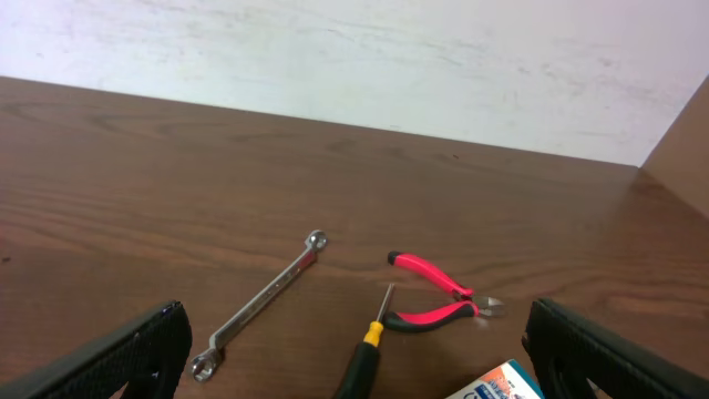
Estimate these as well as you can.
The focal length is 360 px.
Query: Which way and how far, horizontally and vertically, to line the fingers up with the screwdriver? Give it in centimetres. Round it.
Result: 0 cm right; 13 cm down
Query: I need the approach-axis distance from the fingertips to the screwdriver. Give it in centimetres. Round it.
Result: approximately 9 cm
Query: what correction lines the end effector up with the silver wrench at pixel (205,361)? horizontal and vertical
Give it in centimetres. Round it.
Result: 10 cm left; 13 cm down
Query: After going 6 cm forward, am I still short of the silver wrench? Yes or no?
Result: yes
